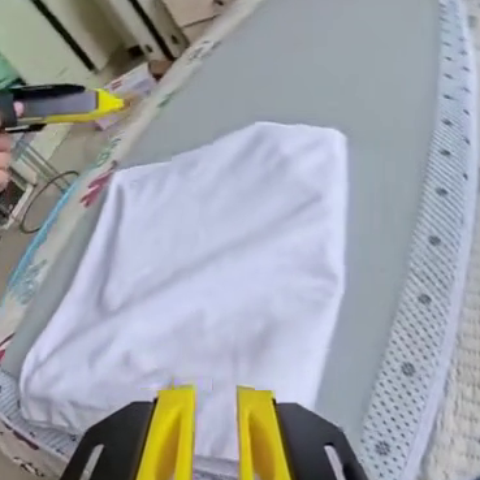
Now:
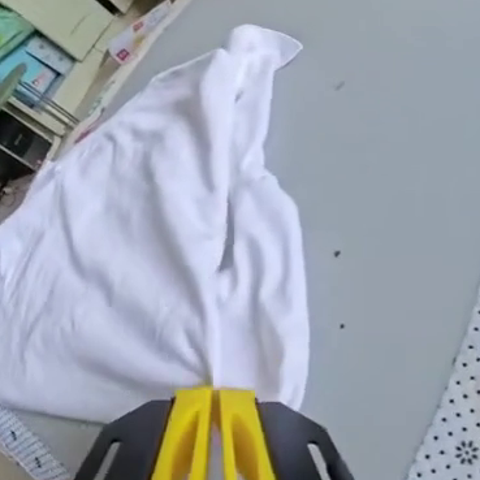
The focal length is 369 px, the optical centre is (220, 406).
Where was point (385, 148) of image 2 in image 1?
[344, 203]
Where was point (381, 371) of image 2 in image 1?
[350, 328]
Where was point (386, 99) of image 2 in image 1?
[344, 171]
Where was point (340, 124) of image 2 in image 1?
[314, 187]
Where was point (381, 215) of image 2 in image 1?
[343, 242]
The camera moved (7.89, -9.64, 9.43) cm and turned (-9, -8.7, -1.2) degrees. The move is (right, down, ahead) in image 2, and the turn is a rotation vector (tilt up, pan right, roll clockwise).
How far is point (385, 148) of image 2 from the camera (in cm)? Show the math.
In image 1: (344, 203)
Lens distortion: too large to triangulate
Depth by eye ≈ 20.0 cm
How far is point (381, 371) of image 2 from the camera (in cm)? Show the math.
In image 1: (350, 328)
Lens distortion: too large to triangulate
Depth by eye ≈ 19.0 cm
